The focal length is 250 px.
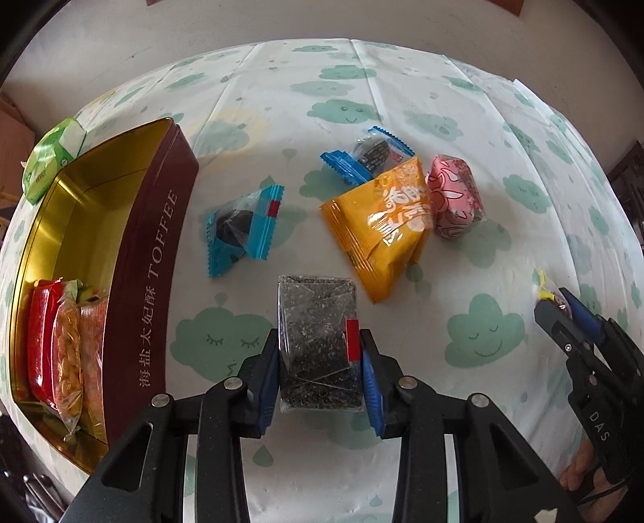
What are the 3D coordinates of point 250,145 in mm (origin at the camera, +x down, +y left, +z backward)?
(-107, 58, -181)

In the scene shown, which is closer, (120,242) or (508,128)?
(120,242)

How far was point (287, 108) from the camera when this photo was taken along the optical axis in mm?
199

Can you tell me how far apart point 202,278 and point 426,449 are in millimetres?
144

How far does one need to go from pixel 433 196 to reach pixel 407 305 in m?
0.071

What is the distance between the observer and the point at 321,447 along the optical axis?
109 mm

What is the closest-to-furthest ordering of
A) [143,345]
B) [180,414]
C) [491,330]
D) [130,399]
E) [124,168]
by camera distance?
[180,414] < [130,399] < [143,345] < [491,330] < [124,168]

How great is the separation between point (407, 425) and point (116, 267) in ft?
0.441

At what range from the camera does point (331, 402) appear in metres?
0.094

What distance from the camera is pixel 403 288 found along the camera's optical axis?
13.9 centimetres

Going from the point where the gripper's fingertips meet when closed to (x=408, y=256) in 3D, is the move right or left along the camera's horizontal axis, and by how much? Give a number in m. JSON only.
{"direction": "right", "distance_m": 0.046}

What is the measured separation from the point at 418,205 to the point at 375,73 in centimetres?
24.6

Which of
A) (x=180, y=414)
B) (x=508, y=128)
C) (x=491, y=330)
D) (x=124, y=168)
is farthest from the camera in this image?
(x=508, y=128)

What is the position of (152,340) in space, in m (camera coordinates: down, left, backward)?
(0.038, 0.096, -0.114)

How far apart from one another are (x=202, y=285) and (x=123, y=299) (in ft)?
0.175

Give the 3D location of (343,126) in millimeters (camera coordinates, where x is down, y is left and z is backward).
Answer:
(-127, -20, -187)

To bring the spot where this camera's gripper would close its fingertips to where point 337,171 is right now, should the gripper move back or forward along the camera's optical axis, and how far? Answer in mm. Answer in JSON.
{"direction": "forward", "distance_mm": 38}

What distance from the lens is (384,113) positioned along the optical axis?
19.7 centimetres

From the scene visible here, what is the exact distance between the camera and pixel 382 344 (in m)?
0.128

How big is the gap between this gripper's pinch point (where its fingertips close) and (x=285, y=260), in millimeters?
49

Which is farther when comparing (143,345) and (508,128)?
(508,128)

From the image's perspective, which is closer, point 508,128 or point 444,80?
point 508,128

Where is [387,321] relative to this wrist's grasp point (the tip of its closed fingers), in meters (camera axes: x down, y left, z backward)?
(-0.008, -0.038, -0.002)

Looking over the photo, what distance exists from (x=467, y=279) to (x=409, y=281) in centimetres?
4.2

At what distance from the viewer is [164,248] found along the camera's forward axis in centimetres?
13.3

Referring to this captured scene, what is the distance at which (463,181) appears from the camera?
0.421 feet

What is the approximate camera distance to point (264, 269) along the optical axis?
0.470 ft
